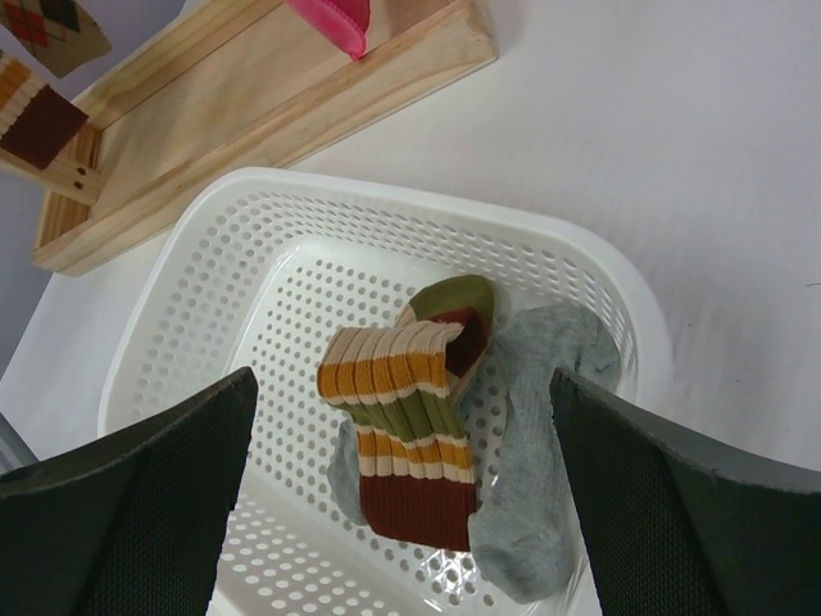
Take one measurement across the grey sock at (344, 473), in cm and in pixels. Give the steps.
Physical span: about 5.9 cm
Edges: (339, 428), (349, 519)
Span in pixels = sqrt((349 - 339)^2 + (519 - 428)^2) = 92 px
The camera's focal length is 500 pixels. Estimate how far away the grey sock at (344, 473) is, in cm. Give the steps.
Distance from the camera = focal length * physical span / span in pixels = 500 * 5.9 / 92 = 32.1 cm
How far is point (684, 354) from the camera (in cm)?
26.0
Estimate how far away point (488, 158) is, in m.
0.360
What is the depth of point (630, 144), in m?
0.308
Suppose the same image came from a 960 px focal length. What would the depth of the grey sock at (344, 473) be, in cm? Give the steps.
Distance from the camera = focal length * physical span / span in pixels = 960 * 5.9 / 92 = 61.6 cm
